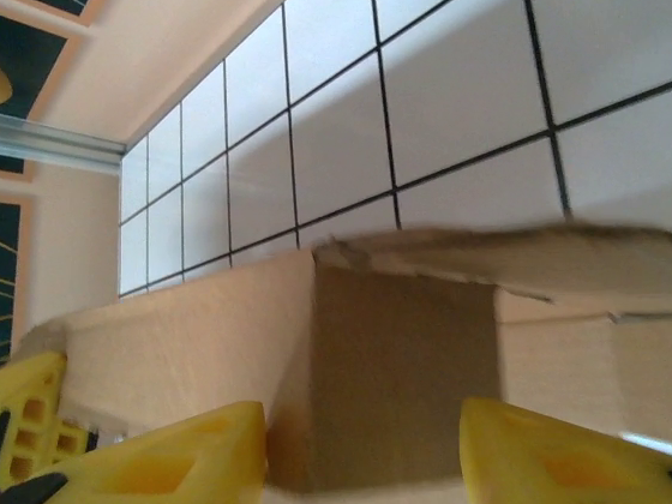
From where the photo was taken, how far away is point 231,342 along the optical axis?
114mm

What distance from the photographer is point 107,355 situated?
7.28 inches

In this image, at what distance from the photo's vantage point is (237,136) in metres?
0.444

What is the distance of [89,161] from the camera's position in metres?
0.716

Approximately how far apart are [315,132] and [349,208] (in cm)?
7.3

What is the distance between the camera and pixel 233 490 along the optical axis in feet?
0.236

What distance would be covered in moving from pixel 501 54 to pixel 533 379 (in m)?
0.165

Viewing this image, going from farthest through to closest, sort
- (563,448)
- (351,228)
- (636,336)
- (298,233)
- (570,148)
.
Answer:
(298,233) > (351,228) > (570,148) > (636,336) > (563,448)

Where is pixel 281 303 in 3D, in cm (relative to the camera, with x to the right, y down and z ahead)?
(-1.2, 1.1, 10.1)

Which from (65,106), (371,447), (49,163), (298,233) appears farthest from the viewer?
(49,163)

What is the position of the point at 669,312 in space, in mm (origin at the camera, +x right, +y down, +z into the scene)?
(129, 23, 177)

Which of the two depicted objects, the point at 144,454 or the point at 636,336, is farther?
the point at 636,336

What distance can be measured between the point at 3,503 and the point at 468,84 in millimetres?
258

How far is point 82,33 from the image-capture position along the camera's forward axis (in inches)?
19.10

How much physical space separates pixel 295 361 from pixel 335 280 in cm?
1.8

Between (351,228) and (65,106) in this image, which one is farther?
(65,106)

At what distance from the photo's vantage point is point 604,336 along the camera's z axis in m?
0.195

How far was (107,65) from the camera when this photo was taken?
537mm

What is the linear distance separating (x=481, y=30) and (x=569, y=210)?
113 mm

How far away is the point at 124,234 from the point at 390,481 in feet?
2.113

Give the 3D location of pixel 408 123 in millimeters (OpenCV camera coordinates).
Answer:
(44, -79, 287)

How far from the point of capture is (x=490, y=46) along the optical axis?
247 mm

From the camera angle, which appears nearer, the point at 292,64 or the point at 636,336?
the point at 636,336
